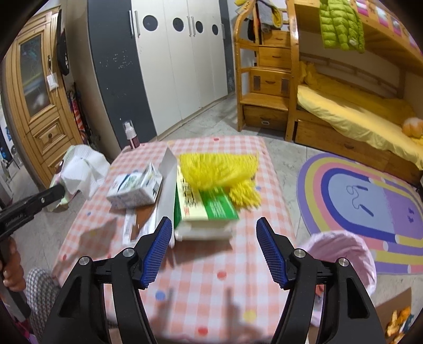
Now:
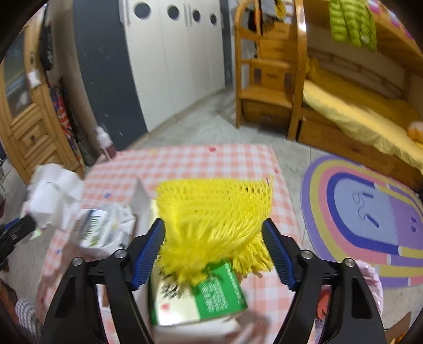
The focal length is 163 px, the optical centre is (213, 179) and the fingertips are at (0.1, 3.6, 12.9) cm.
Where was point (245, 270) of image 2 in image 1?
[238, 201]
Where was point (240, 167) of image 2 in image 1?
[236, 149]
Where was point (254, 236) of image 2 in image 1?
[244, 181]
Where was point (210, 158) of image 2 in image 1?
[214, 144]
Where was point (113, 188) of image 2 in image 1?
[139, 167]
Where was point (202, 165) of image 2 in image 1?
[209, 149]
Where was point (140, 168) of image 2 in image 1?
[160, 153]
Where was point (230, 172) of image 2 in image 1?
[229, 152]
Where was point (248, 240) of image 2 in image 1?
[239, 181]
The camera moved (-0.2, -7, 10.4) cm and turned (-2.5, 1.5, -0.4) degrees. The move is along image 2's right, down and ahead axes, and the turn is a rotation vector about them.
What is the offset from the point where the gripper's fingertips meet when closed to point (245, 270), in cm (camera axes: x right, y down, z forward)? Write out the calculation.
Same point in image 1: (238, 201)
Lens distortion: too large to triangulate
Depth ≈ 14.5 cm
Right of the camera ≈ 3.2 cm
Down from the camera ≈ 9.2 cm
Offset = (right, down, depth) - fingertips = (3.2, 9.2, 14.5) - (0.1, 3.6, 12.9) = (3.1, 5.6, 1.6) cm
Between the fingers? no
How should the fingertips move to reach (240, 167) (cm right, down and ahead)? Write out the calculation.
Same point in image 1: (236, 149)
Lens distortion: small
Without the rotation = (236, 149) rotated by (2.5, -1.5, 0.4) degrees = (232, 142)
Shift in y = 142 - 167 = -25 px
Pixels from centre = 142 - 179 = -37 px
Depth = (focal length · move down - pixels from centre · move ahead) / shift = (163 · (-7) - (-37) · 10.4) / (-25) = (-1141 - (-384.8)) / (-25) = -756.2 / (-25) = 30.2 cm
Right of the camera ≈ 4.9 cm
Down from the camera ≈ -2.4 cm
Offset = (right, down, depth) - fingertips = (4.9, -2.4, 30.2) - (0.1, 3.6, 12.9) = (4.8, -6.0, 17.3) cm
Between the fingers? no
